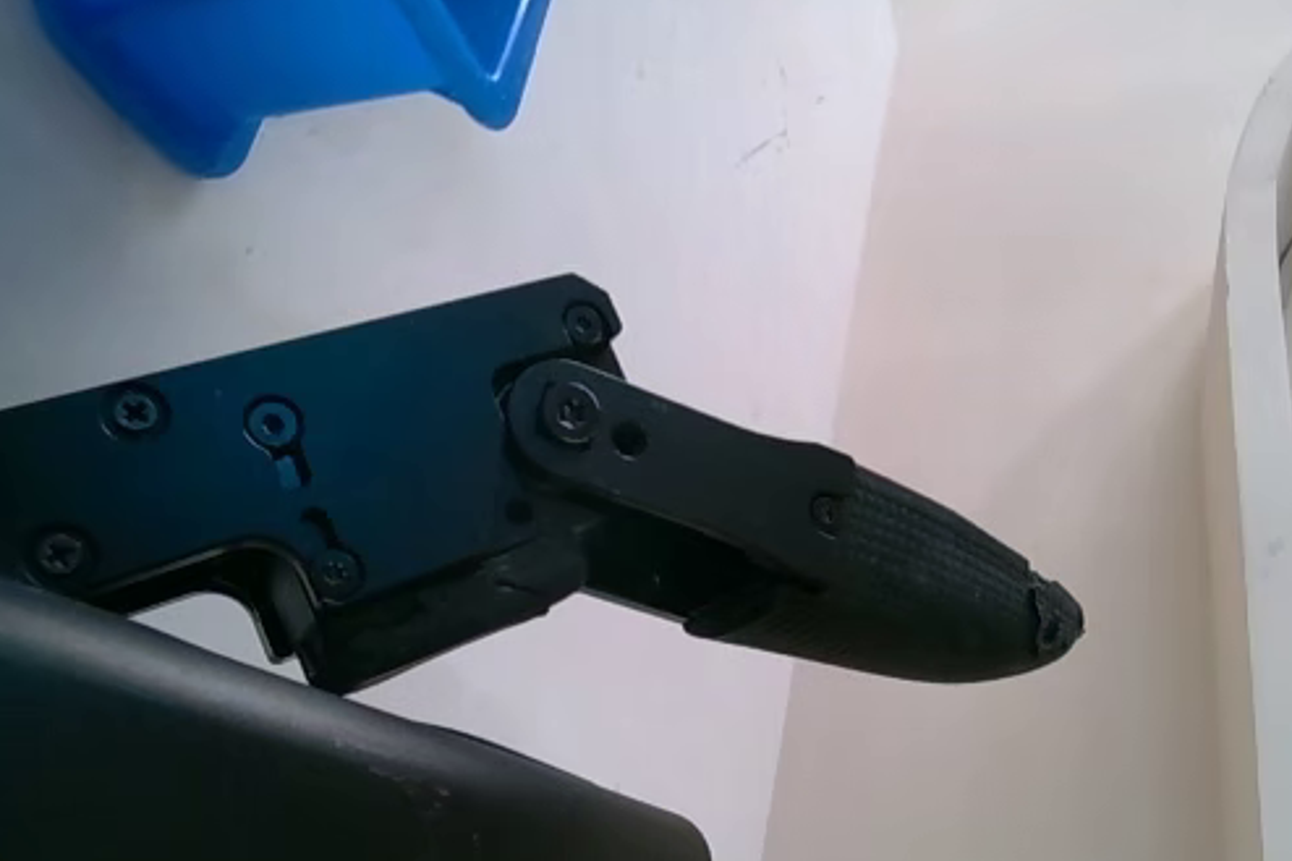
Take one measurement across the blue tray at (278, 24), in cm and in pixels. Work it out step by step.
Actual size ≈ 8.3 cm
Edges: (61, 54), (534, 54)
Size in the image = 534 - 61 = 473 px
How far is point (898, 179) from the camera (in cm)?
94.7
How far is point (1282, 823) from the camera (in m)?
0.486
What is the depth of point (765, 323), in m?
0.487
